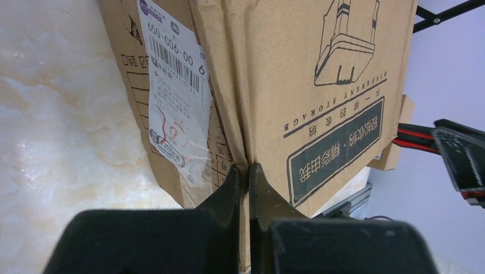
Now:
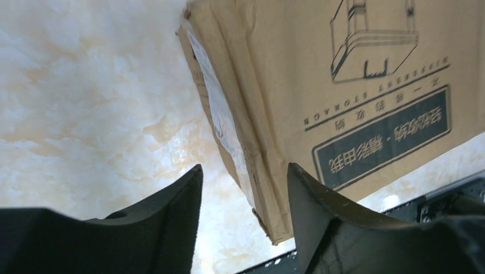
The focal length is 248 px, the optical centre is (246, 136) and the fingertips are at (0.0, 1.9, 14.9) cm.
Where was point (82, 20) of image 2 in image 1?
out of view
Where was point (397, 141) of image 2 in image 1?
[350, 147]
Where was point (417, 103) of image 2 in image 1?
[365, 111]
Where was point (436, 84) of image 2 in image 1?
[377, 95]
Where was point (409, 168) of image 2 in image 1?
[354, 172]
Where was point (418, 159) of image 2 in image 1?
[360, 164]
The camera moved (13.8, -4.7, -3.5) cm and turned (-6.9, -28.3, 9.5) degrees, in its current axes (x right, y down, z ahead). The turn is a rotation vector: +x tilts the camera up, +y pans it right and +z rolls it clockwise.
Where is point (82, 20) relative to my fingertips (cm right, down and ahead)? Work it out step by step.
Same point in image 1: out of view, so can't triangulate
Depth by eye ≈ 22.7 cm
Right of the camera ≈ -15.3 cm
Down from the camera ≈ -10.9 cm
Offset = (right, down, depth) − fingertips = (-15.3, -10.9, 22.7) − (0.0, 1.9, 14.9) = (-15.3, -12.8, 7.8) cm
If I closed now, would that point be between the fingertips? no
